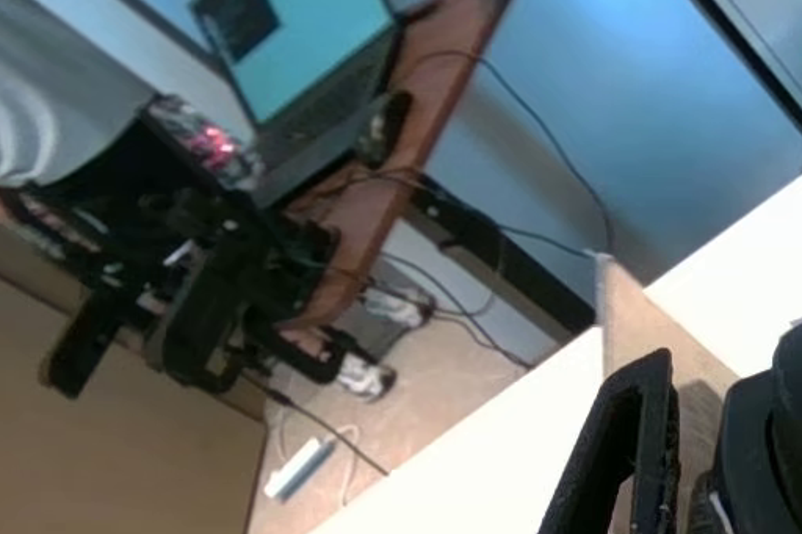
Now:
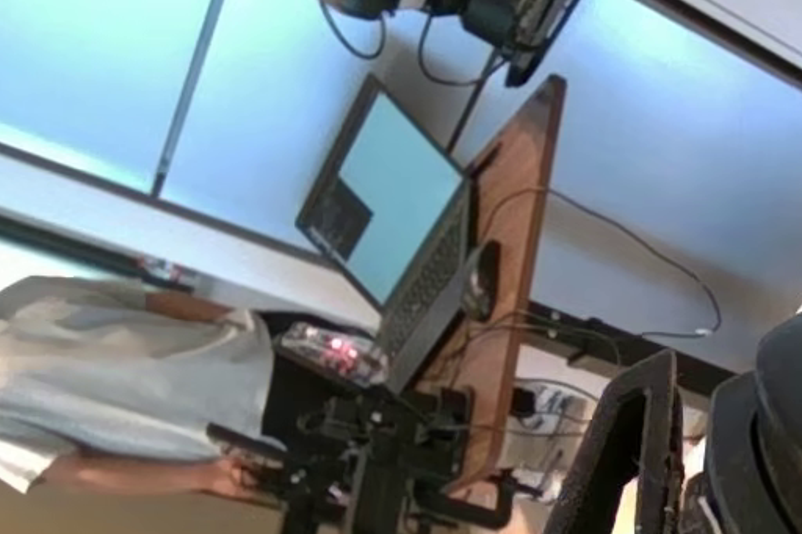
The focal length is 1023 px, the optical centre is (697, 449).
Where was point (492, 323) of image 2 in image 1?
[381, 172]
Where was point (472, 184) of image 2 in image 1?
[400, 30]
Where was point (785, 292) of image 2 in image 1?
[669, 248]
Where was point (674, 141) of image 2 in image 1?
[608, 70]
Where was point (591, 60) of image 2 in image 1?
out of view
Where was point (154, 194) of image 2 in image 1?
out of view
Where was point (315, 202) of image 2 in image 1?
out of view
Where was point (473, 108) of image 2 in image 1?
out of view
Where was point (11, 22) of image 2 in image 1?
out of view
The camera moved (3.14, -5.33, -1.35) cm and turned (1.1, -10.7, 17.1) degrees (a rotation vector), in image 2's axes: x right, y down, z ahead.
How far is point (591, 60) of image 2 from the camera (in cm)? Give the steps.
Same point in image 1: out of view, so can't triangulate
Depth ≈ 166.6 cm
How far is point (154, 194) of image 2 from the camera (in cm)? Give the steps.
Same point in image 1: out of view, so can't triangulate
Depth ≈ 160.3 cm
